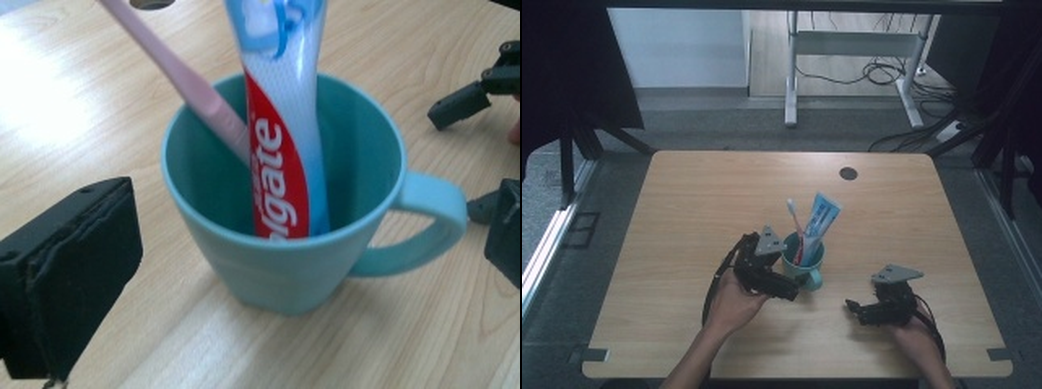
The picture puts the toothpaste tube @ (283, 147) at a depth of one hundred twenty-four millimetres.
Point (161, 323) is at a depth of one hundred ninety-three millimetres.
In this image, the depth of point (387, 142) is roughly one hundred thirty-five millimetres.
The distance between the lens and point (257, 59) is one hundred fourteen millimetres.
